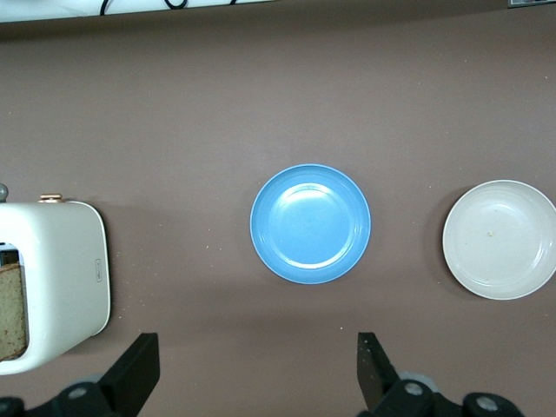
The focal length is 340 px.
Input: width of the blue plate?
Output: 7.8 in
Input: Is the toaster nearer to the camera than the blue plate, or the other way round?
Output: the toaster
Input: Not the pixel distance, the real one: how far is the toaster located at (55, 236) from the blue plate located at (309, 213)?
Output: 14.8 in
